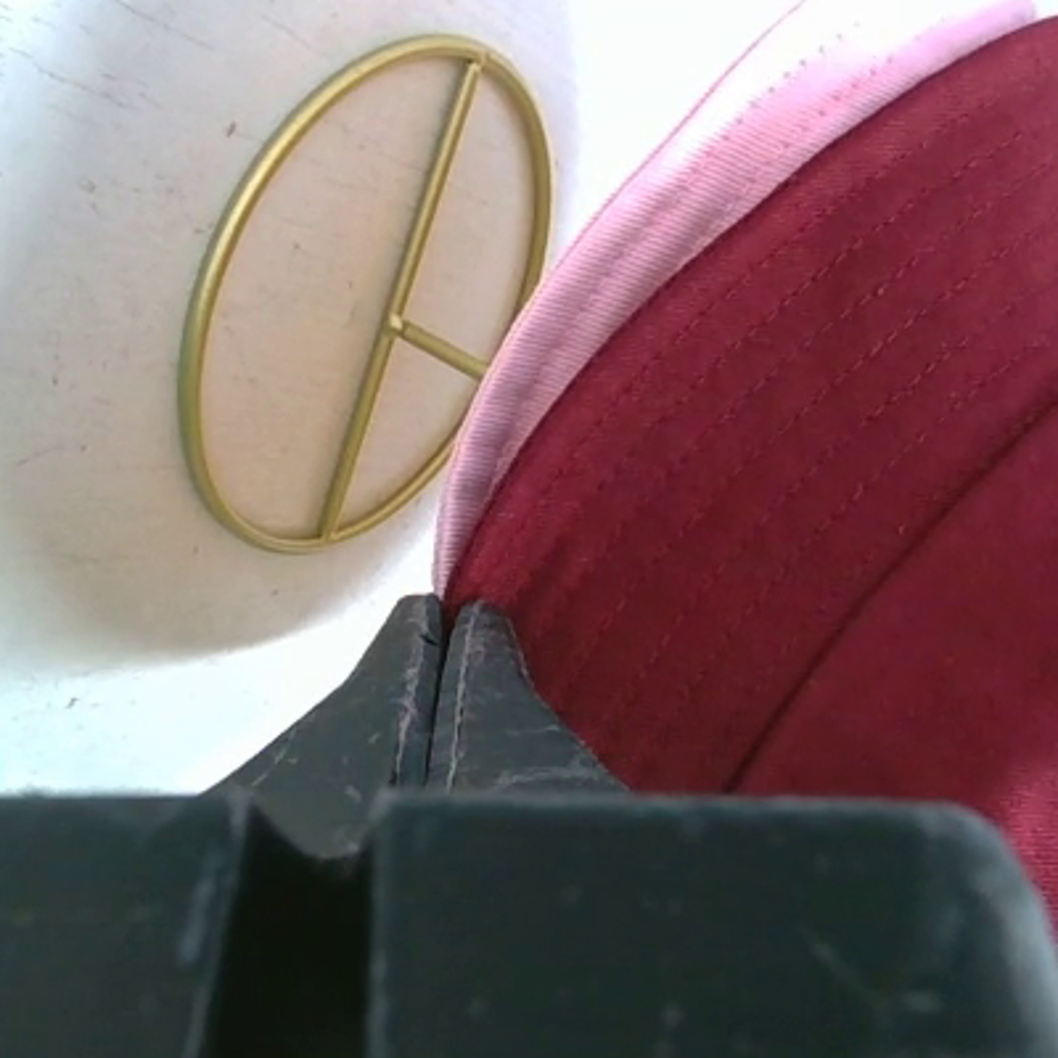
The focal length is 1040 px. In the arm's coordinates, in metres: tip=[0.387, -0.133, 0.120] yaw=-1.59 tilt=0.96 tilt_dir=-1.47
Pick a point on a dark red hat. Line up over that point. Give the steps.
Dark red hat: at (950, 498)
Spot straight below the gripper: (456, 626)
Offset right in the picture ≈ 0.042 m
Offset up in the picture ≈ 0.022 m
Picture right, in the arm's axes = (cos(yaw), sin(yaw)) = (cos(-1.59), sin(-1.59)) = (-0.019, -1.000)
Picture up, in the arm's axes = (-sin(yaw), cos(yaw)) = (1.000, -0.019)
Move = offset right × picture right + offset up × picture up = 0.042 × (-0.019, -1.000) + 0.022 × (1.000, -0.019) = (0.021, -0.042) m
New position = tip + move = (0.387, -0.133) + (0.021, -0.042) = (0.408, -0.175) m
Distance to move = √(0.021² + (-0.042)²) = 0.047 m
Lined up to begin with (within 0.02 m)? 0.047 ≥ 0.02, so no
